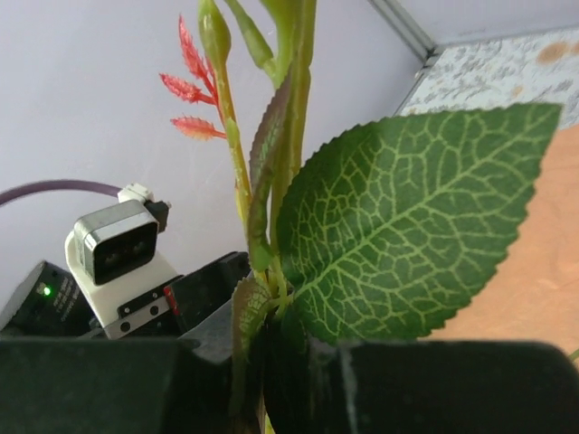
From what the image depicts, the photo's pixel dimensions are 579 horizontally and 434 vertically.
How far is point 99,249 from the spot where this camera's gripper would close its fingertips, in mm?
122

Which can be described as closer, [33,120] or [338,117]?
[33,120]

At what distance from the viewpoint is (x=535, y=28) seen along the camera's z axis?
23.69 inches

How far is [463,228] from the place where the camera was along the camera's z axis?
0.209 feet

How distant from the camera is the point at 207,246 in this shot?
0.800 m

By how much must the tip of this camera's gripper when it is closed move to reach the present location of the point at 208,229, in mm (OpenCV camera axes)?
(-160, 5, 640)

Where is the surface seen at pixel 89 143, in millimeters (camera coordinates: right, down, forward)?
(-345, -127, 664)

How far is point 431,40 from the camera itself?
81.4 centimetres

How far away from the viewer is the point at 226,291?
27.0cm

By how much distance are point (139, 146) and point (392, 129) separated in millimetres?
698

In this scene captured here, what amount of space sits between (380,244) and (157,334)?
0.713 ft

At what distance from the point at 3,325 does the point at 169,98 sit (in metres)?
0.523

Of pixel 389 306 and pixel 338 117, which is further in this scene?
pixel 338 117

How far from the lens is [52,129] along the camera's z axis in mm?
638

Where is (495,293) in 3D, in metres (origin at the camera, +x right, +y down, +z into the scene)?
(0.226, 0.084, 0.430)

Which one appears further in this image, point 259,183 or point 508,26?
point 508,26

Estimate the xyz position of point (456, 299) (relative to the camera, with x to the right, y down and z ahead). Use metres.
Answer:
(0.028, 0.014, 0.066)

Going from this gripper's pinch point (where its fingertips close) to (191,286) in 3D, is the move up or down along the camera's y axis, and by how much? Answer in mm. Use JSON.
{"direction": "down", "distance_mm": 25}

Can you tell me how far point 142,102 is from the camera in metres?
0.676

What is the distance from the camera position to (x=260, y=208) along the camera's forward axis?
0.090m

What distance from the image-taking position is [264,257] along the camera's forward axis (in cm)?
9.5

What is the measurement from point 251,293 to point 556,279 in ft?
1.323

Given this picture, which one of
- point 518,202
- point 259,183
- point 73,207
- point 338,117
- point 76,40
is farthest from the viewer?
point 338,117

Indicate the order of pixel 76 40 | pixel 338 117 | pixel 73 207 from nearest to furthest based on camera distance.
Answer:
pixel 76 40 → pixel 73 207 → pixel 338 117

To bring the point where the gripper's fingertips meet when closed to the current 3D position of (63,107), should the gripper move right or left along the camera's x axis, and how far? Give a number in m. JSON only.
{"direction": "left", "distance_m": 0.368}

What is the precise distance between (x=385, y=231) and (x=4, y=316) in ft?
0.944

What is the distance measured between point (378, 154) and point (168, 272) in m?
0.223
